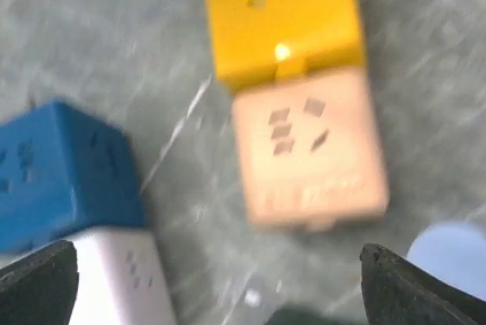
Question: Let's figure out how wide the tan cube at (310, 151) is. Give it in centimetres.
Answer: 5.5 centimetres, roughly.

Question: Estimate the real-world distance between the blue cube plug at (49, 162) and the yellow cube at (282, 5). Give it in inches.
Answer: roughly 4.8 inches

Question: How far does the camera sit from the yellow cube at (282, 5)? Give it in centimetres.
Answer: Roughly 19.4 centimetres.

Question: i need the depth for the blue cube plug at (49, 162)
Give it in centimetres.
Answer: It's 22.3 centimetres away.

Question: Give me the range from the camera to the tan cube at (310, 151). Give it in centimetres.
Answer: Around 19.4 centimetres.

